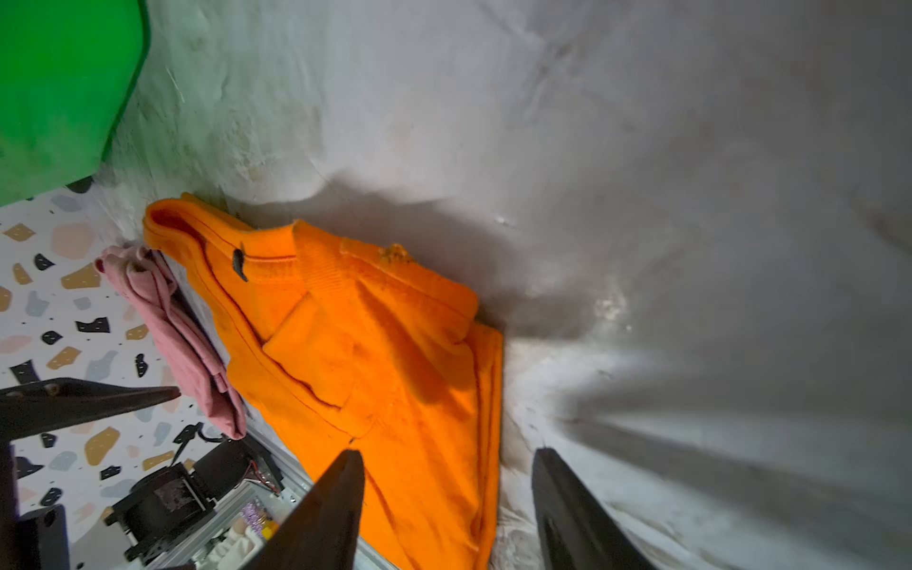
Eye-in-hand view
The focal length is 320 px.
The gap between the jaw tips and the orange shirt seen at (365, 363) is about 0.05m.
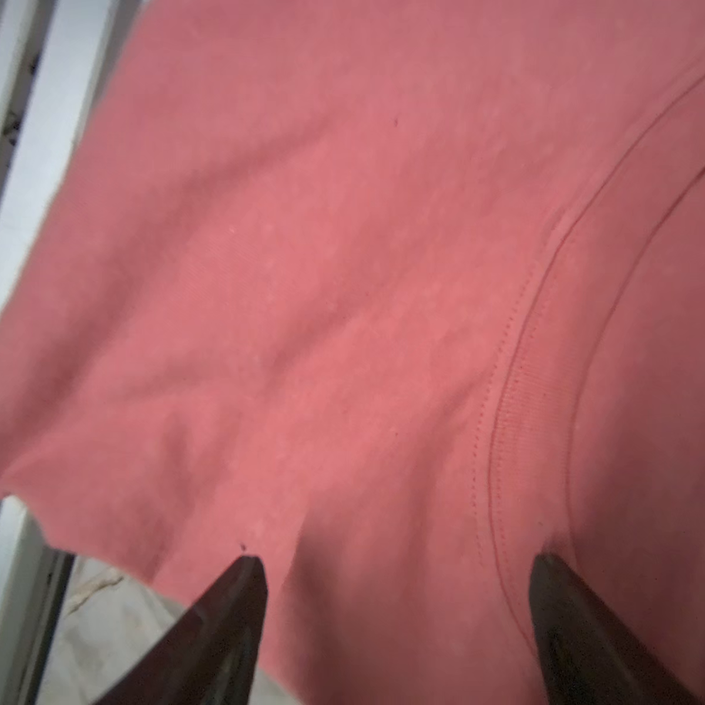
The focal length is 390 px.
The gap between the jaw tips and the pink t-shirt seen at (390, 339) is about 0.06m.
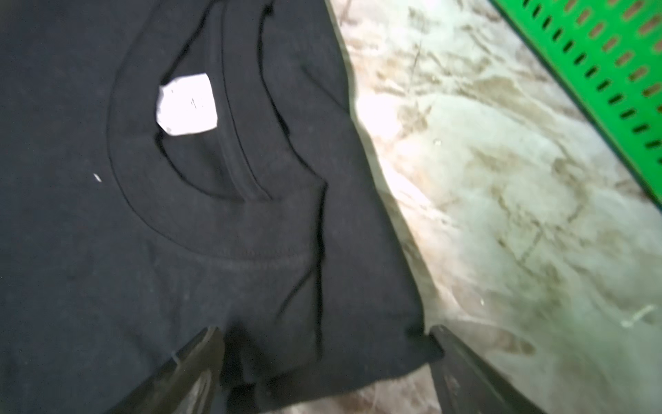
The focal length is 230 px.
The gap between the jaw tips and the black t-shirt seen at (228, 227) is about 0.06m.
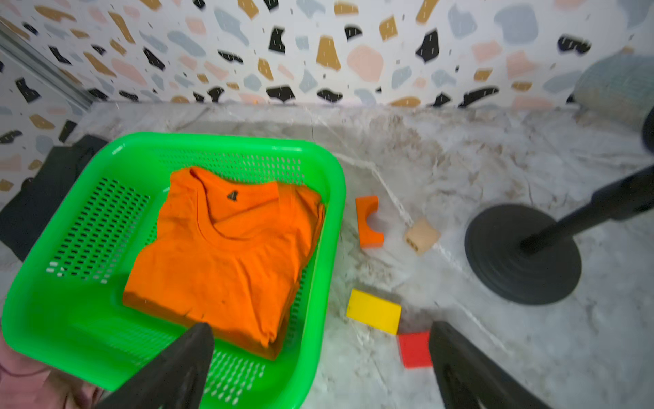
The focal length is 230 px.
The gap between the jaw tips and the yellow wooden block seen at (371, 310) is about 0.19m.
